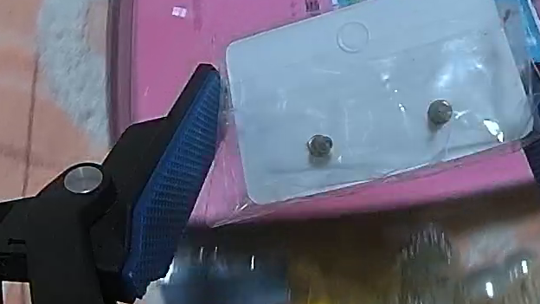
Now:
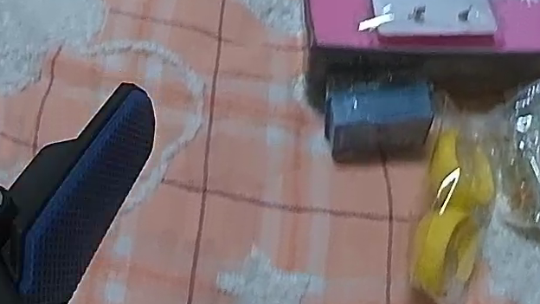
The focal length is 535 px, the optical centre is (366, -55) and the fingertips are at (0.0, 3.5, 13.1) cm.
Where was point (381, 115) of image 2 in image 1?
[227, 293]
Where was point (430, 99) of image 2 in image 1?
[285, 272]
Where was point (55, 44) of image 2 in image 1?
out of view
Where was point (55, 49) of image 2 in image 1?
out of view
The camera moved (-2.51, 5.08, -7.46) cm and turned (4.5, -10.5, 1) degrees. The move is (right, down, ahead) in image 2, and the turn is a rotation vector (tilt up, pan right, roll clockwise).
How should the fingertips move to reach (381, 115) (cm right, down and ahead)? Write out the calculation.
Same point in image 1: (227, 293)
Lens distortion: too large to triangulate
Depth by eye: about 20.4 cm
Right of the camera: about 0.6 cm
Down from the camera: about 6.7 cm
From the fingertips = (right, down, depth) - fingertips = (0.6, 6.7, 20.4) - (0.0, 3.5, 13.1) = (0.6, 3.2, 7.3) cm
Between the fingers? no
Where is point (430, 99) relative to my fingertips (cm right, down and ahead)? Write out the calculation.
Same point in image 1: (285, 272)
Lens distortion: too large to triangulate
Depth by eye: about 21.2 cm
Right of the camera: about 2.6 cm
Down from the camera: about 6.3 cm
From the fingertips = (right, down, depth) - fingertips = (2.6, 6.3, 21.2) - (0.0, 3.5, 13.1) = (2.6, 2.8, 8.1) cm
Between the fingers? no
